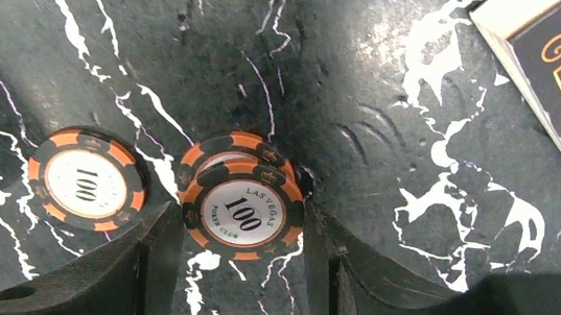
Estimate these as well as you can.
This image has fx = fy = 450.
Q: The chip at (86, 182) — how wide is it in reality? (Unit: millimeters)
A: Looks like 40 millimeters.
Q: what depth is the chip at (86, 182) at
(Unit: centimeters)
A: Looks like 15 centimeters.
